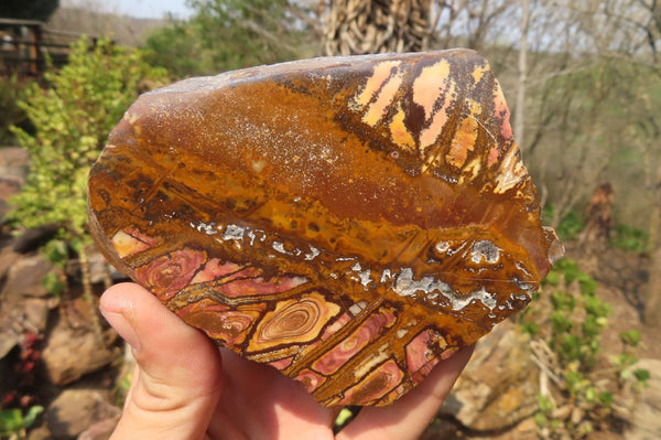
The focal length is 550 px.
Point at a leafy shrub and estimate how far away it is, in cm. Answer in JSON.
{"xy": [74, 137], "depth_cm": 197.4}
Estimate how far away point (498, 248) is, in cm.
77.0
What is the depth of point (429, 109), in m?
0.734
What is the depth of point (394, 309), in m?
0.786
